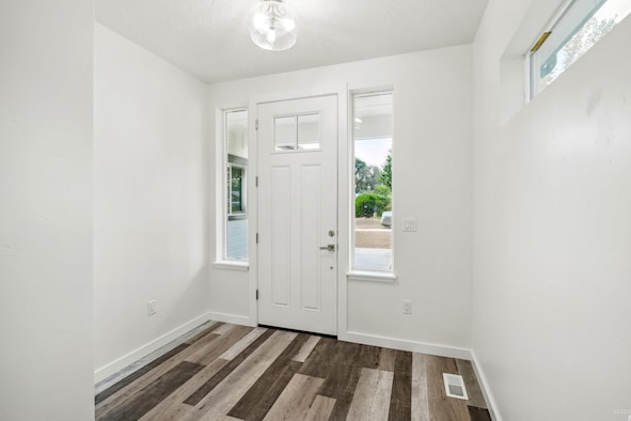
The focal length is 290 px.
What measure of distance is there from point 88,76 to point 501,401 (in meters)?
2.40

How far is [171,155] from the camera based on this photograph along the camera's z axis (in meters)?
2.71

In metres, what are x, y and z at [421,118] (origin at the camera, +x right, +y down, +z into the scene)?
(0.91, -0.80, 2.43)

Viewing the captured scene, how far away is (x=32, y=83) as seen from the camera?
2.78ft

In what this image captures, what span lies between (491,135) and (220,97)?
263 centimetres

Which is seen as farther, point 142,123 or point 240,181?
point 240,181

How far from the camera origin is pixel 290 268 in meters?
2.87

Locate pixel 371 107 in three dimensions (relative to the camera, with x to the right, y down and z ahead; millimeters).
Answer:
(537, -991, 2727)

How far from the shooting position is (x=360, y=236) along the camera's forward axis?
109 inches

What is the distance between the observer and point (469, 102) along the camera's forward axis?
7.54 feet

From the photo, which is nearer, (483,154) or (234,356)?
(483,154)

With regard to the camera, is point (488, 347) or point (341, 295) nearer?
point (488, 347)

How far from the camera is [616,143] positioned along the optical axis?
67 centimetres

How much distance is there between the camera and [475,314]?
2181 mm

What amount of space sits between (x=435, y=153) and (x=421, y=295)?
122 cm

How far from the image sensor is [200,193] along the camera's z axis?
3.06 metres

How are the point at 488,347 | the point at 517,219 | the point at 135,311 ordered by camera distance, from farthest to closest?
the point at 135,311
the point at 488,347
the point at 517,219

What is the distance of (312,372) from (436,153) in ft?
6.56

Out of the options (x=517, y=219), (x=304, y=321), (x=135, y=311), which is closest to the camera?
(x=517, y=219)

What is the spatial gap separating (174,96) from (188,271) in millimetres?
1693

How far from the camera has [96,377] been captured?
2.06m

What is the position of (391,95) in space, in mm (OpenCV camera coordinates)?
(709, -1069, 2635)

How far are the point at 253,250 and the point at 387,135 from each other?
1.75 m
